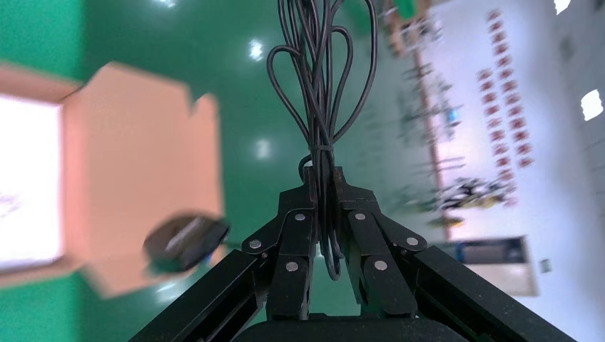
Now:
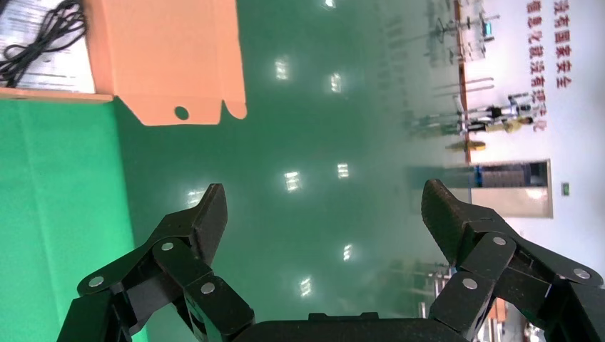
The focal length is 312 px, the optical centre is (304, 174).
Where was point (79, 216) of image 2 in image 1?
out of view
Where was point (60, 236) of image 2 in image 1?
out of view
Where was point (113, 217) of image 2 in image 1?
out of view
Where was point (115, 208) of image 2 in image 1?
out of view
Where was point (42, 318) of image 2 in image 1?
out of view
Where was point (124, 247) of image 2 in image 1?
out of view
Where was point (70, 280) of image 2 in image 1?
out of view
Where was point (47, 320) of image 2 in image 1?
out of view
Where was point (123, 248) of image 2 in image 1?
out of view
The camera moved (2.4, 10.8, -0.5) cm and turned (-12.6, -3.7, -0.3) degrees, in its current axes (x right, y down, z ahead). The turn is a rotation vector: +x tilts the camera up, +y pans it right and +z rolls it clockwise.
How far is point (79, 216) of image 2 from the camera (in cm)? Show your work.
Match in image 1: out of view, so can't triangulate
Depth ≈ 40.0 cm
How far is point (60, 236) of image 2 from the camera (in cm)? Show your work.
Match in image 1: out of view, so can't triangulate
Depth ≈ 38.4 cm
